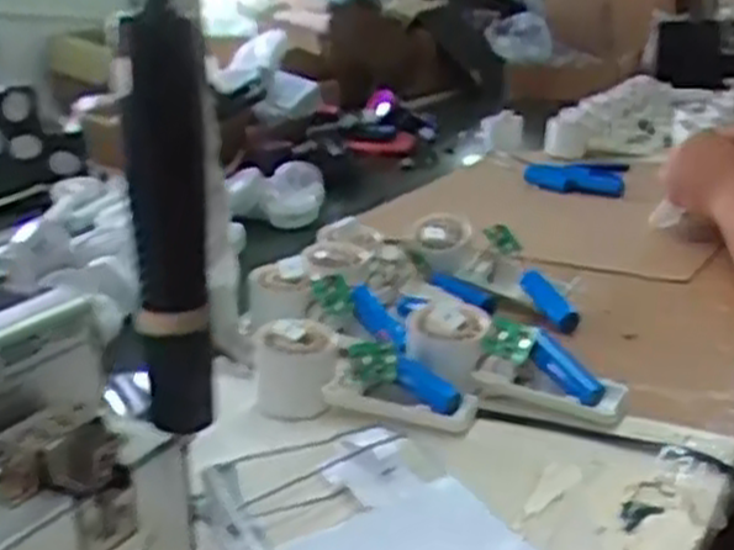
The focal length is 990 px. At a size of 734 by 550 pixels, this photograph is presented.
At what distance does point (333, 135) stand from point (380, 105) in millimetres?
121

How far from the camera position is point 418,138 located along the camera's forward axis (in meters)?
1.620

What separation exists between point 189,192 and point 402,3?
233.8 centimetres

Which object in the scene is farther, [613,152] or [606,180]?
[613,152]

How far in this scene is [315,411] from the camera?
2.217 feet

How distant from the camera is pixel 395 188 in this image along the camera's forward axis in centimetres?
155.6

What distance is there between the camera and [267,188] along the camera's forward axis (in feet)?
4.052

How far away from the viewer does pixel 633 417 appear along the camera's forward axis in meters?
0.646

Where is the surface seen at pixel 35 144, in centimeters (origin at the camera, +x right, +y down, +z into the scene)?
(-43.4, -17.0, 130.7)

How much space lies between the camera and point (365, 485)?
582 millimetres

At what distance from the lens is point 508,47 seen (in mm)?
2329

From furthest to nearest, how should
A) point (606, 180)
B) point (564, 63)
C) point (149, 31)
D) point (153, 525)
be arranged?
1. point (564, 63)
2. point (606, 180)
3. point (153, 525)
4. point (149, 31)

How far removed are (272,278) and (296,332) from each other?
0.123 meters

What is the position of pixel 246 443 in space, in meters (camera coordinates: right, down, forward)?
(-0.085, 0.118, 0.692)

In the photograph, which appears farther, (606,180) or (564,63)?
(564,63)

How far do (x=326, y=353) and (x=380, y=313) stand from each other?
0.100 metres

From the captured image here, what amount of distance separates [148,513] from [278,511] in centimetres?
8.9

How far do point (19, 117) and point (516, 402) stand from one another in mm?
916

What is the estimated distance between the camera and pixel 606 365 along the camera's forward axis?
78.9 centimetres

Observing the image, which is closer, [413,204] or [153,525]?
[153,525]

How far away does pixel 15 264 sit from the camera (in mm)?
926

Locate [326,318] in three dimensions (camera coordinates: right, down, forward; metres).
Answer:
(-0.032, 0.034, 0.766)

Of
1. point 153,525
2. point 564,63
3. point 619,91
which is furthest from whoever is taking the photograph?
point 564,63
